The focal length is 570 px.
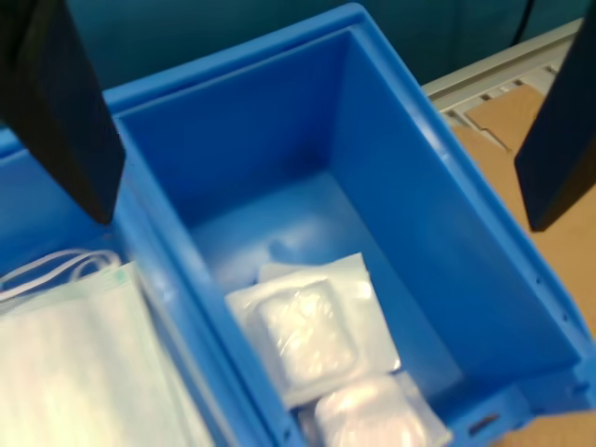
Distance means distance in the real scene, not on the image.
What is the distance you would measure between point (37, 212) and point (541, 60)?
1.539 ft

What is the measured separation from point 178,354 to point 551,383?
0.189m

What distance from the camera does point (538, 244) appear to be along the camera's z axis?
1.425ft

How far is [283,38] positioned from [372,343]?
0.553 feet

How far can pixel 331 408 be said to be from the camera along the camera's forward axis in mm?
283

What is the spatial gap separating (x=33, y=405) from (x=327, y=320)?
16.6cm

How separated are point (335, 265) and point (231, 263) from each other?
77mm

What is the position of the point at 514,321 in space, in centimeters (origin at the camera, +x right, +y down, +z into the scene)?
(10.9, 5.1, 29.4)

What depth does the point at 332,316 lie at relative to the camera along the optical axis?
1.028ft

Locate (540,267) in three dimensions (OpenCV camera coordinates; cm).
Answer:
(11.2, 2.1, 27.2)

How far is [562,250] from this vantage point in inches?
17.00

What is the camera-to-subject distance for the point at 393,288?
385 mm

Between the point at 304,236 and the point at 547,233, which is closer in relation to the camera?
the point at 304,236

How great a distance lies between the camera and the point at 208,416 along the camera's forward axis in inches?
12.63

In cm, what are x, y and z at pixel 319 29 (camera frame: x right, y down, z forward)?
(1.0, -9.8, 29.4)

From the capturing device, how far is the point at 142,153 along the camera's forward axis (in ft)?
1.000

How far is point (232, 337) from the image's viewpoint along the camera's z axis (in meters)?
0.241

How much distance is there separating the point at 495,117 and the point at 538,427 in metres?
0.267

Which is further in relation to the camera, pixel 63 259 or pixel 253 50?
pixel 63 259

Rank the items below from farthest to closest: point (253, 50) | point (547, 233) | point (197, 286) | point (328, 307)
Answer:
point (547, 233) > point (328, 307) > point (253, 50) > point (197, 286)

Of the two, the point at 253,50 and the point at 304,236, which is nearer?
the point at 253,50

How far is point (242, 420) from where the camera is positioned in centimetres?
23.2

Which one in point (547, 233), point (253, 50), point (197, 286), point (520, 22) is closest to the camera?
point (197, 286)
